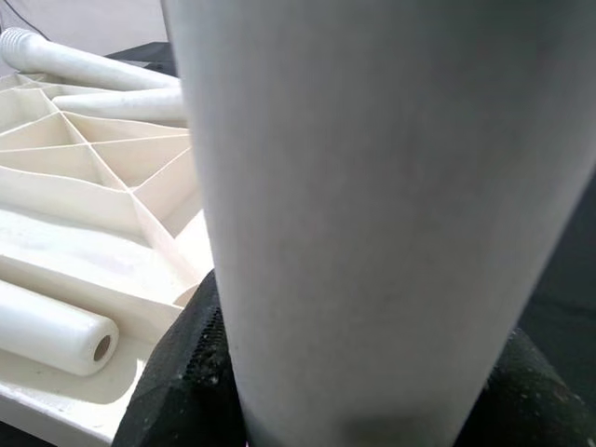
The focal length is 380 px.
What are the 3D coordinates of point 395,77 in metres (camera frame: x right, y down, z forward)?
(0.011, -0.015, 0.040)

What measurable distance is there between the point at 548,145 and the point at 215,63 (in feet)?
0.134

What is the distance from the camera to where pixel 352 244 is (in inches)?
1.93

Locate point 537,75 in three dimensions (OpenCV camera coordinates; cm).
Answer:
(2.6, -1.5, 3.9)

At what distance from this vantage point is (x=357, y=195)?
46 millimetres

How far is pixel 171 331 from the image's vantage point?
63 millimetres

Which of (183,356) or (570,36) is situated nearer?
(570,36)

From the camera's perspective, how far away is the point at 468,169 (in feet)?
0.143

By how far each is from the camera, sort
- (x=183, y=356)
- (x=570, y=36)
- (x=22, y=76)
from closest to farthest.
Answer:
1. (x=570, y=36)
2. (x=183, y=356)
3. (x=22, y=76)

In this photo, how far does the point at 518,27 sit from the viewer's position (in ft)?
0.120

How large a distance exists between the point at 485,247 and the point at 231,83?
0.039m

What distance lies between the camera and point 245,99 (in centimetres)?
4.5

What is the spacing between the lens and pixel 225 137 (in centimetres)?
4.9

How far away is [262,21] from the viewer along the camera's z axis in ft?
0.130

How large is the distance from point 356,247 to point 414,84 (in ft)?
0.068

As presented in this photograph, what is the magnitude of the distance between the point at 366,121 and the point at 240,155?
1.7 centimetres

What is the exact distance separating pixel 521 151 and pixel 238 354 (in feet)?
0.152

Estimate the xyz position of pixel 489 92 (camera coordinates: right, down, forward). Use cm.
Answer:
(2.1, -1.4, 4.0)

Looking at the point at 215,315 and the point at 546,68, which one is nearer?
the point at 546,68

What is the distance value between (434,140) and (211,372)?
45mm

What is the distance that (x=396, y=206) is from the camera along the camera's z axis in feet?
0.151

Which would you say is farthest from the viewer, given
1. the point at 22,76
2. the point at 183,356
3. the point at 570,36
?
the point at 22,76
